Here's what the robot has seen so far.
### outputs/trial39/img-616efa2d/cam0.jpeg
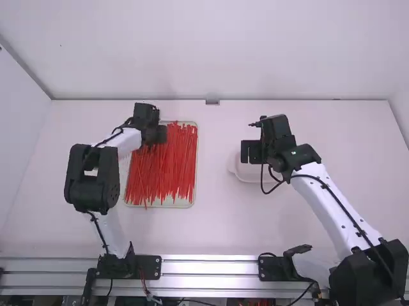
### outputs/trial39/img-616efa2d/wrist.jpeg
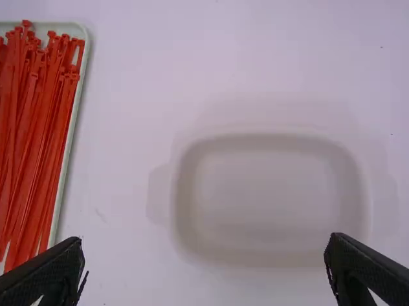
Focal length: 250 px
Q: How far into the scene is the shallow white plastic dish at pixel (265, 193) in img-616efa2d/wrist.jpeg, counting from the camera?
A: 11.2 in
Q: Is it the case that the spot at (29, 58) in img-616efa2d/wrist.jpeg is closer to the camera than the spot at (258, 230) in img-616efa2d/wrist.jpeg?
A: no
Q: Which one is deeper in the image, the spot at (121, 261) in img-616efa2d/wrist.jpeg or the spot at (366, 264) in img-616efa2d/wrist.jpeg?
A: the spot at (121, 261) in img-616efa2d/wrist.jpeg
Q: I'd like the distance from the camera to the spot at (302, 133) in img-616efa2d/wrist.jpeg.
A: 11.4 in
